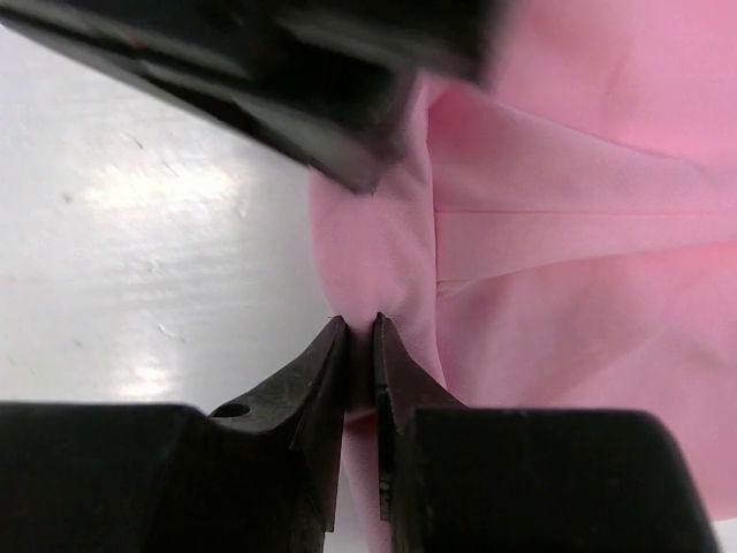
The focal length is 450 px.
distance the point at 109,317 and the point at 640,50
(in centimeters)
~19.9 centimeters.
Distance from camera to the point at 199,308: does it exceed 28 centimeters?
No.
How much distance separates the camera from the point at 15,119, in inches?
~5.5 inches.
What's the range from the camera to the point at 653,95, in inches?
~6.0 inches.
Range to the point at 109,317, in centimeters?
~14.9 centimeters.
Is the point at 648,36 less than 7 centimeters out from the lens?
No.
